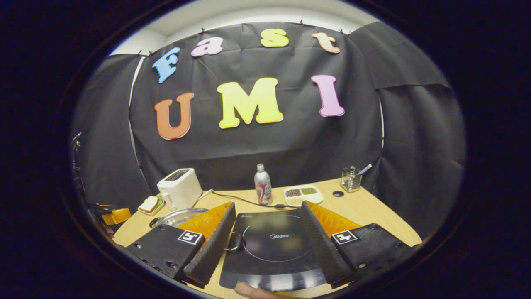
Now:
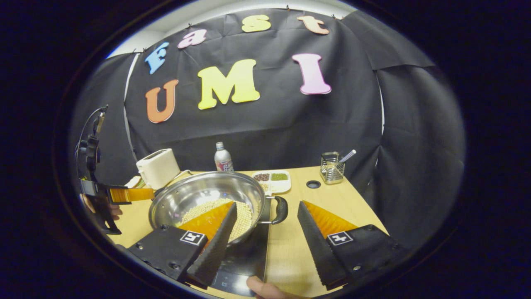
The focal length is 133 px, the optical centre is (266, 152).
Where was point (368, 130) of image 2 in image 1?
[371, 144]
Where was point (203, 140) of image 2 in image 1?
[224, 160]
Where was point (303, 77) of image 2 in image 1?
[321, 99]
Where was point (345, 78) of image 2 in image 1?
[354, 98]
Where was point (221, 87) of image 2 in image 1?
[244, 105]
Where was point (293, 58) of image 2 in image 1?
[312, 79]
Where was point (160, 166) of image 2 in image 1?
[185, 188]
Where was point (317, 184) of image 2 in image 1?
[341, 193]
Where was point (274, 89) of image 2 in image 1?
[296, 110]
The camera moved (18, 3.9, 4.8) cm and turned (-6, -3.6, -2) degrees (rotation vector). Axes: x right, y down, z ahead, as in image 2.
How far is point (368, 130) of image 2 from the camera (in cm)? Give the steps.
Match in image 1: (371, 144)
Lens distortion: too large to triangulate
Depth ~ 60.5 cm
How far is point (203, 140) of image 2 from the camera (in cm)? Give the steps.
Match in image 1: (224, 160)
Lens distortion: too large to triangulate
Depth ~ 73.4 cm
